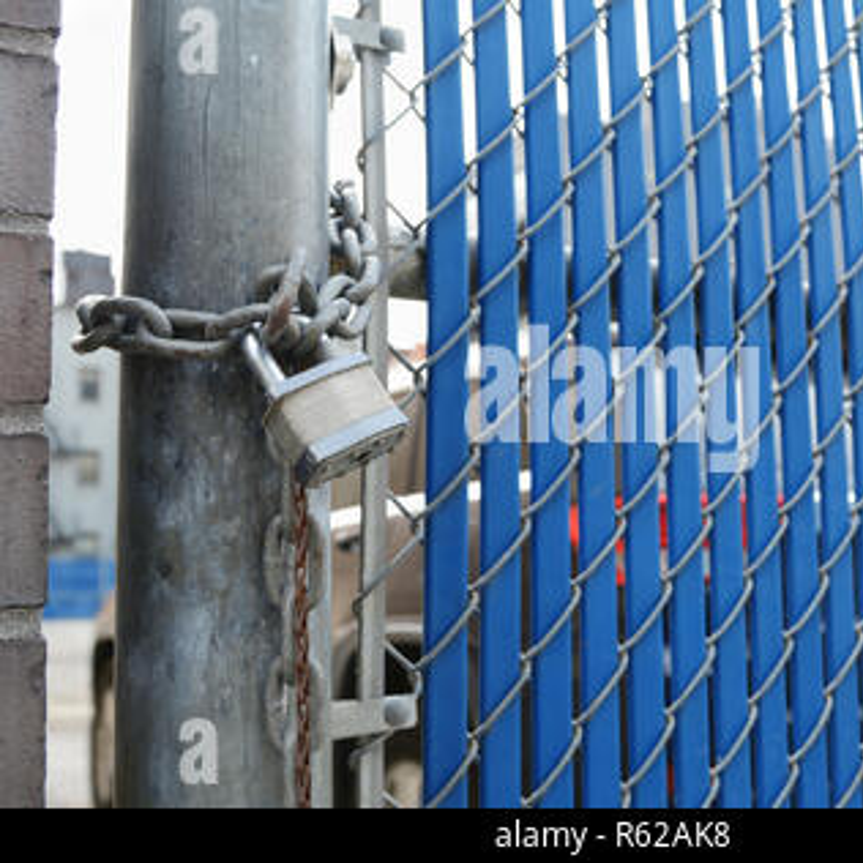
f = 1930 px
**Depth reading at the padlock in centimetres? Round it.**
Around 78cm.

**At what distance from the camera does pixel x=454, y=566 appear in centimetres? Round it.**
Around 99cm.

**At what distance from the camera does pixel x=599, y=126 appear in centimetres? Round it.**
Around 106cm.

